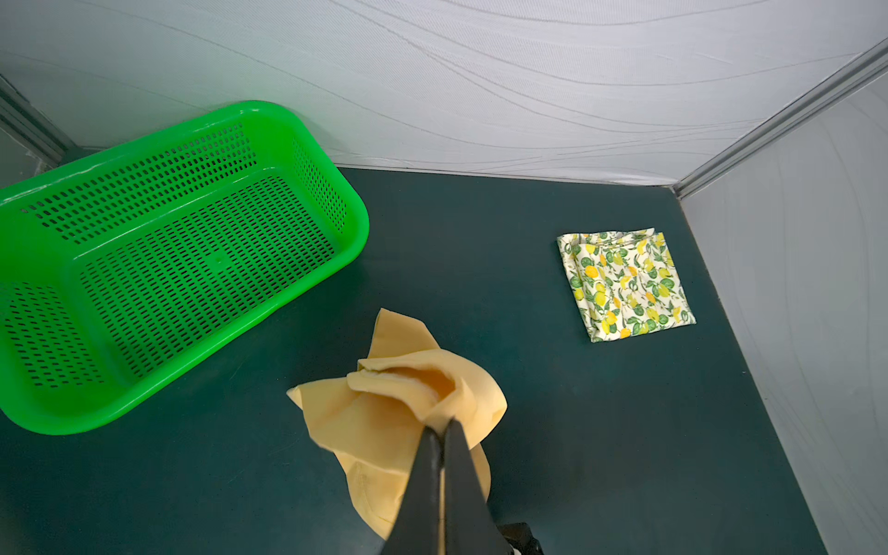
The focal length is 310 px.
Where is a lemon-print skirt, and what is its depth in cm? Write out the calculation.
Pixel: (621, 272)
Endpoints: (612, 231), (641, 334)
Span in the image = √((641 − 612)² + (334 − 231)²) = 107 px
Real span ≈ 18.1 cm
Distance = focal length × real span ÷ span in the image = 310 × 18.1 ÷ 107 = 52.4 cm
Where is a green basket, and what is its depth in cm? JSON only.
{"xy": [162, 241], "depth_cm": 44.0}
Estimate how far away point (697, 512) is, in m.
0.46
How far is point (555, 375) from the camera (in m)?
0.49
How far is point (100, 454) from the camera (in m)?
0.35
